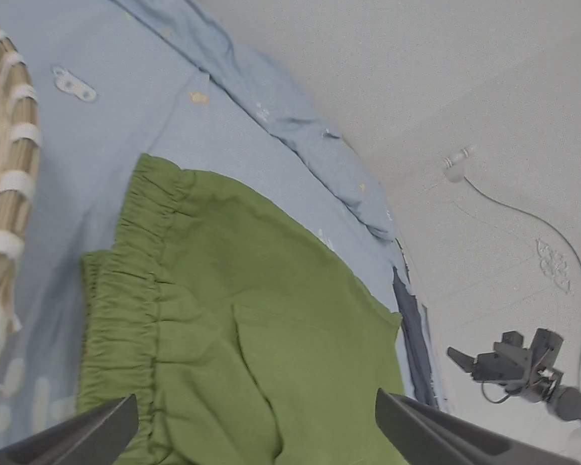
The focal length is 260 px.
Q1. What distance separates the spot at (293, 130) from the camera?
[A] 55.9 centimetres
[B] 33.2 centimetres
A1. [A] 55.9 centimetres

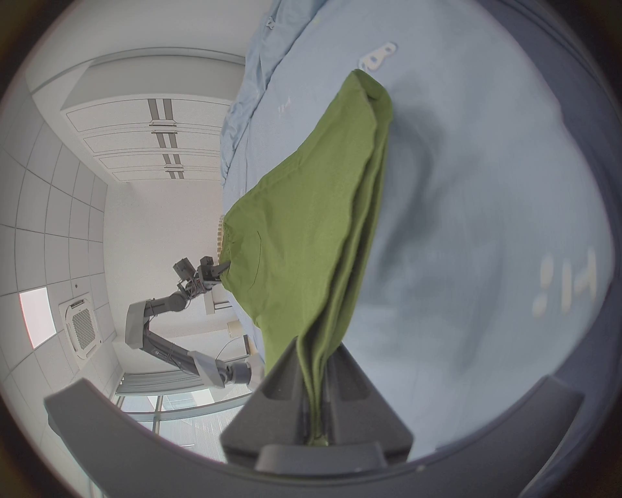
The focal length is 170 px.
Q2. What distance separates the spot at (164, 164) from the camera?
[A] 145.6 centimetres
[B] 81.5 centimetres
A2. [A] 145.6 centimetres

